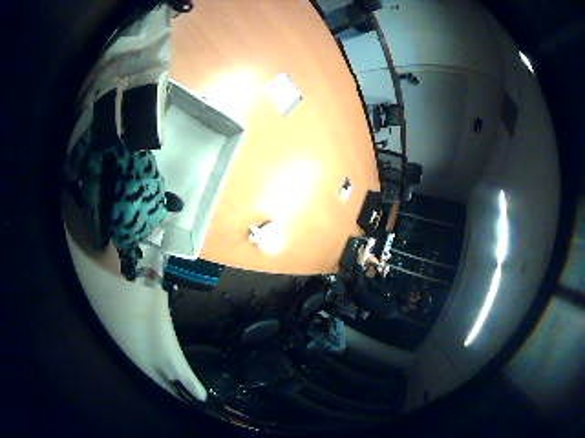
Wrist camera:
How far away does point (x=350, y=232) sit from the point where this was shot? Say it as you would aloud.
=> one hundred thirty-four centimetres
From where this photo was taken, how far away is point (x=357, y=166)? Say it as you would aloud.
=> one hundred fifteen centimetres
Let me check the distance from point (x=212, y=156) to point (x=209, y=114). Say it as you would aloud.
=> fifteen centimetres
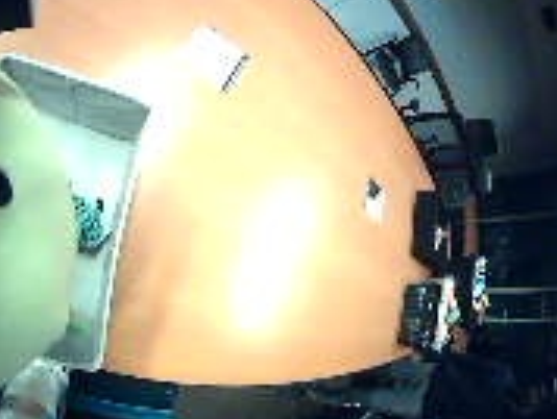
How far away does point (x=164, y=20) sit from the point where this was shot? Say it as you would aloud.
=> forty-one centimetres
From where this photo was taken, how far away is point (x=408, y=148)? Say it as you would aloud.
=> one hundred thirty-four centimetres
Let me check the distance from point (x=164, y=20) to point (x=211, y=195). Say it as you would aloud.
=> forty-four centimetres
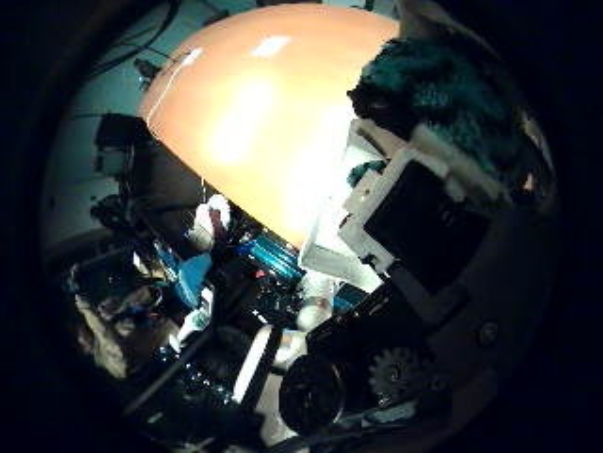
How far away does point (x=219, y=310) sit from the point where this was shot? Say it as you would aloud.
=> sixty-nine centimetres
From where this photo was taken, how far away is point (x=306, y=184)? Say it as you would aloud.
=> forty-three centimetres
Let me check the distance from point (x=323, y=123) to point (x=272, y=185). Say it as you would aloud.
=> twenty-six centimetres
